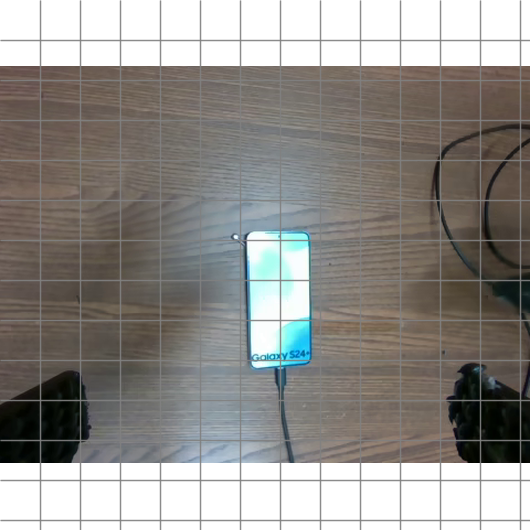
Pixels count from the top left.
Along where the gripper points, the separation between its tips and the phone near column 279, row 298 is 28.6 cm.
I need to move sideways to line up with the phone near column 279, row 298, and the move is 2.4 cm to the right.
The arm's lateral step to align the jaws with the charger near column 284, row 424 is 3.0 cm to the right.
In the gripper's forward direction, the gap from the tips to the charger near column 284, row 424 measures 23.1 cm.
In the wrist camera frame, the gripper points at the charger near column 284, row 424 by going down.
